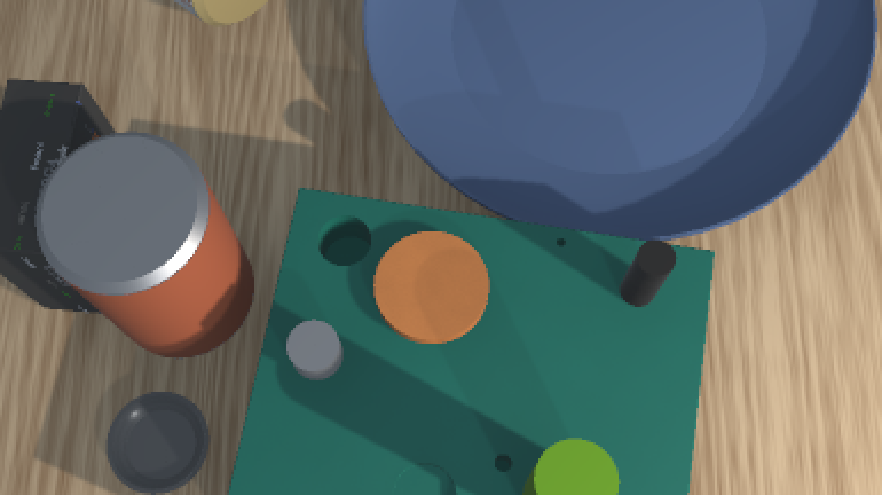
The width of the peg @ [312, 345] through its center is 2.3 centimetres.
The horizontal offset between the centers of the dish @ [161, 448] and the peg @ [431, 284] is 14.9 centimetres.
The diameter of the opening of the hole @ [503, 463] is 0.8 centimetres.
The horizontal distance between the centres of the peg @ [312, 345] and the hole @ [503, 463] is 9.6 centimetres.
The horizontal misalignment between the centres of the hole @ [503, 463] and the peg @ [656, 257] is 10.0 centimetres.
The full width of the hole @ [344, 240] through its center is 2.5 centimetres.
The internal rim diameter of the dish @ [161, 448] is 4.7 centimetres.
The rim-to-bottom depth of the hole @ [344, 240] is 2.6 centimetres.
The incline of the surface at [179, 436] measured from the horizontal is 1°.
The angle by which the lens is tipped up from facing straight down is 21°.
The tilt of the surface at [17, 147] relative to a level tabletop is 0°.
